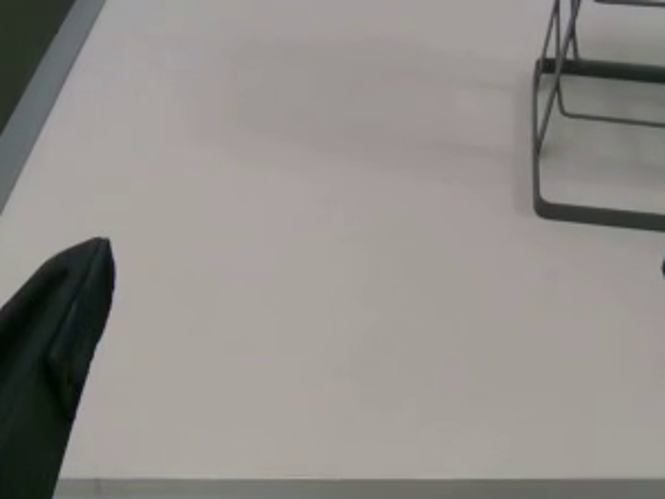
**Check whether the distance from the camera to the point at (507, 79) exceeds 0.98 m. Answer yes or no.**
No

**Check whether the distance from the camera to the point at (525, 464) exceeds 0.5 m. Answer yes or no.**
No

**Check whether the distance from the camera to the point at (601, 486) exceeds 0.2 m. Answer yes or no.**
Yes

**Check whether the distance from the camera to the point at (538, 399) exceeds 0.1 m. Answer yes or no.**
Yes

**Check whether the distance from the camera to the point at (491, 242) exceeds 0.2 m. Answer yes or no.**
Yes

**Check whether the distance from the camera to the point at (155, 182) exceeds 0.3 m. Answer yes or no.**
Yes

